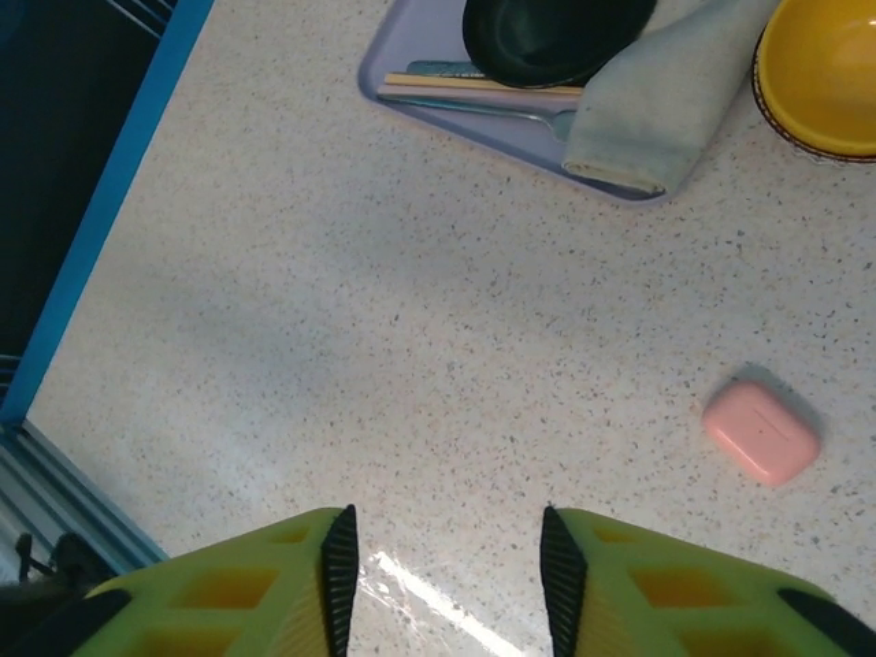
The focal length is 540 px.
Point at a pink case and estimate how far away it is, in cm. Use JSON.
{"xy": [774, 445], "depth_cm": 30.7}
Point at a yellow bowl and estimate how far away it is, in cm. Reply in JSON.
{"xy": [816, 51], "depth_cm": 30.5}
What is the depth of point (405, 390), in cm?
42.9
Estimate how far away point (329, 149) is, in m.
0.50
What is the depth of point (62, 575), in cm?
52.9
